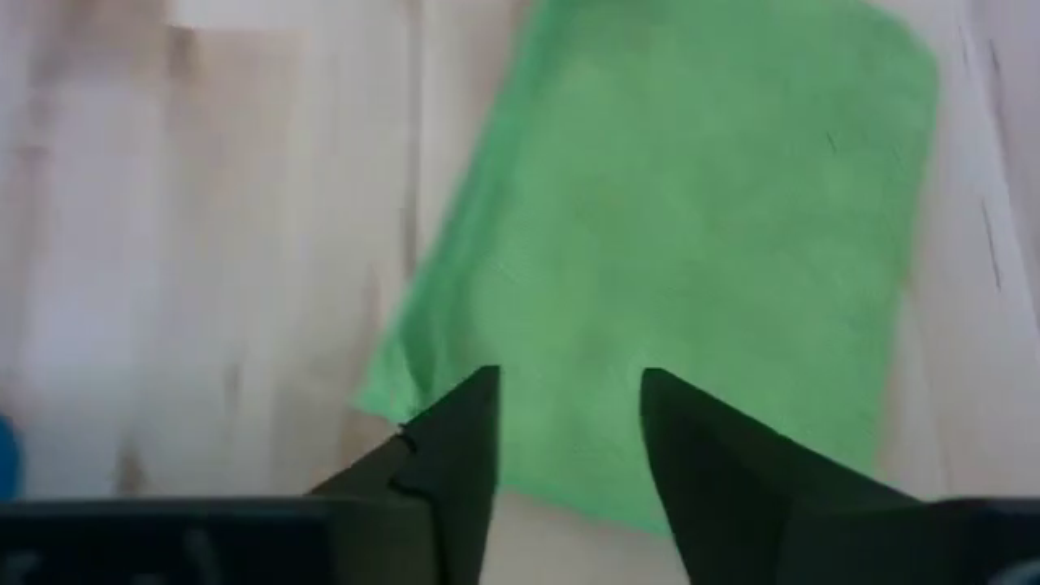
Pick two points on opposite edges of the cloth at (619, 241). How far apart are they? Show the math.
Physical size ~ 15.8 cm
Opposite edges: (452, 212), (895, 291)
Apparent size = sqrt((895 - 452)**2 + (291 - 212)**2) = 450 px
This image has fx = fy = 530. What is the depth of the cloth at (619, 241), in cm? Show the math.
Depth = focal length * physical size / apparent size = 530 * 15.8 / 450 = 18.6 cm
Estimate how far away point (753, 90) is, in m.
0.20
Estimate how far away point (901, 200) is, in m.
0.19
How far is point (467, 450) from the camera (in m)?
0.07
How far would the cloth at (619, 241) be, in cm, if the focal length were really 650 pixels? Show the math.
Depth = focal length * physical size / apparent size = 650 * 15.8 / 450 = 22.8 cm
